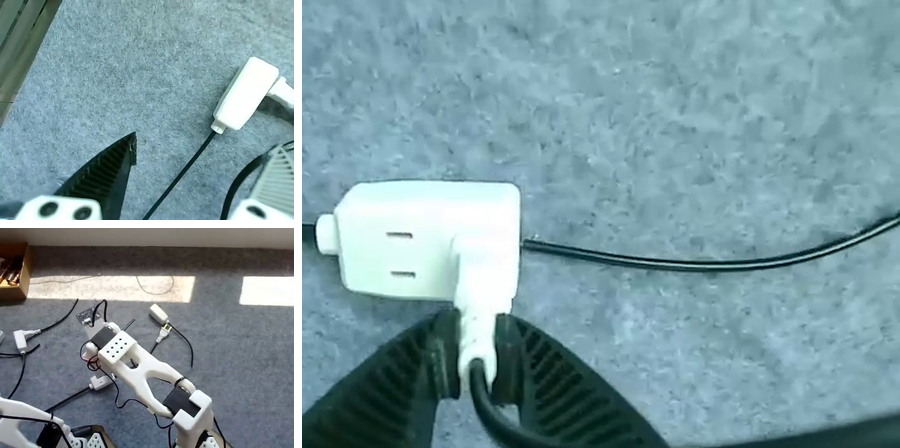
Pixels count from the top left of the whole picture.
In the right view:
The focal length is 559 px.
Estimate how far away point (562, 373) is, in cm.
10.9
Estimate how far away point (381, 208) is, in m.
0.143
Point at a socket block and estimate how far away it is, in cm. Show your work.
Location: (416, 235)
Edge pixels: (418, 181), (418, 298)
Span in the image = 298 - 181 = 117 px
Physical span: about 3.2 cm
Depth = focal length * physical span / span in the image = 559 * 3.2 / 117 = 15.3 cm
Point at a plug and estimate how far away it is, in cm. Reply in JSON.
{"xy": [482, 285], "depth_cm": 13.2}
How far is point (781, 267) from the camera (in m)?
0.168
